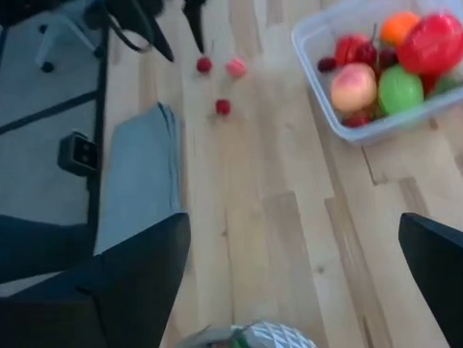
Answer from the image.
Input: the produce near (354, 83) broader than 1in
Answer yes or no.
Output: Yes.
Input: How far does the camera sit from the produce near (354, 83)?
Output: The produce near (354, 83) sits about 347mm away.
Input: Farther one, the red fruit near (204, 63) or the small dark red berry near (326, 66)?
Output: The red fruit is further away.
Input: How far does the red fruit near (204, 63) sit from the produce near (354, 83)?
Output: approx 235mm
